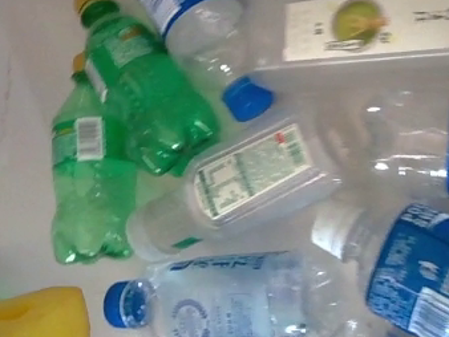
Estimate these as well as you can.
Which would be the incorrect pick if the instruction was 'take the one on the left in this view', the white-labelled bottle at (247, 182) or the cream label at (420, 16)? the cream label
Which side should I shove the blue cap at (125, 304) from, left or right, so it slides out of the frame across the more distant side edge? left
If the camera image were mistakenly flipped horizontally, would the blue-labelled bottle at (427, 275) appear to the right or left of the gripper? left
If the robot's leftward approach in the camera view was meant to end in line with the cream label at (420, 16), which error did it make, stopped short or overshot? overshot
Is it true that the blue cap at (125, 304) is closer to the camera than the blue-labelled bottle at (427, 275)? no
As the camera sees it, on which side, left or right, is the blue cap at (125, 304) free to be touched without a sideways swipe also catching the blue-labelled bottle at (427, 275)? left
